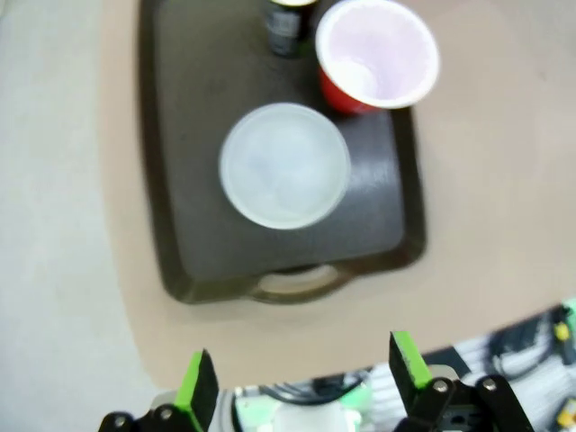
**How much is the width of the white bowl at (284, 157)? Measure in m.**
Best guess: 0.123 meters.

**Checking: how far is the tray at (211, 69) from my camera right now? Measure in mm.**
Roughly 321 millimeters.

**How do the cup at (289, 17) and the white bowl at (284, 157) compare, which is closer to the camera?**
Closer: the cup

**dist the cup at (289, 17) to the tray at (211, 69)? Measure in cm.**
Somewhere around 12.3 centimeters.

